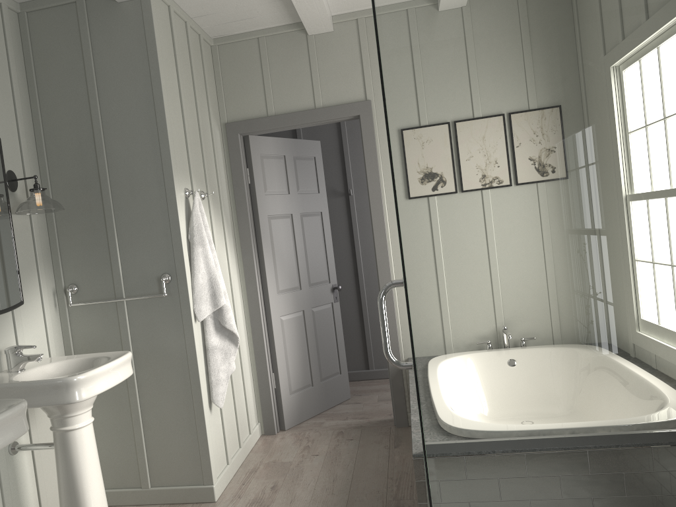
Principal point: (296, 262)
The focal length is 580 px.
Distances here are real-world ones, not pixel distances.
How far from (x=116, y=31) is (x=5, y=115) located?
0.71 metres

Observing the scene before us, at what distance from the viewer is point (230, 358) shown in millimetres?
3291

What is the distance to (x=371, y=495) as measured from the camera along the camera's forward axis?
9.78ft

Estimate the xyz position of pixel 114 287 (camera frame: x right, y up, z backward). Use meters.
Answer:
(-0.99, -0.13, -3.16)

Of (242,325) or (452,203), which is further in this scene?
(242,325)

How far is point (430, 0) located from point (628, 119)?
39 cm

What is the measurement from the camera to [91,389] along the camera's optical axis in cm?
245

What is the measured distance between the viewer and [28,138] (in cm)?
312

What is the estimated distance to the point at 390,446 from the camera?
3613 millimetres

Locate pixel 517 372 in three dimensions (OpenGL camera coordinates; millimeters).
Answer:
(386, -193, -1025)

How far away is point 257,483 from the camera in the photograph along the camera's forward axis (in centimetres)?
330

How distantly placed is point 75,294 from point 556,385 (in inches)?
108

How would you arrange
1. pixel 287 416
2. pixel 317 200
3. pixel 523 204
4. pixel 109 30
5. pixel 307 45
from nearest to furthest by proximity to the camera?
pixel 523 204
pixel 109 30
pixel 307 45
pixel 287 416
pixel 317 200

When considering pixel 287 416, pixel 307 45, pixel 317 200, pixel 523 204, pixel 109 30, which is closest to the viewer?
pixel 523 204

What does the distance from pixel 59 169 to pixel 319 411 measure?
2536mm

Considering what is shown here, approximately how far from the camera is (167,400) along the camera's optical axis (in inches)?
124

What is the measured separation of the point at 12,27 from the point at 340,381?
3.28 metres

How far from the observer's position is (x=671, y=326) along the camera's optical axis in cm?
98

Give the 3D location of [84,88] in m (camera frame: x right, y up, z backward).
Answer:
(-1.13, 0.93, -3.12)

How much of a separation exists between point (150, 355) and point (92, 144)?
1.17m

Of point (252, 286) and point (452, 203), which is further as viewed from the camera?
point (252, 286)

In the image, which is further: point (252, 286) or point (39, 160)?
point (252, 286)

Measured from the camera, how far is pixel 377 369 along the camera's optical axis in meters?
5.27
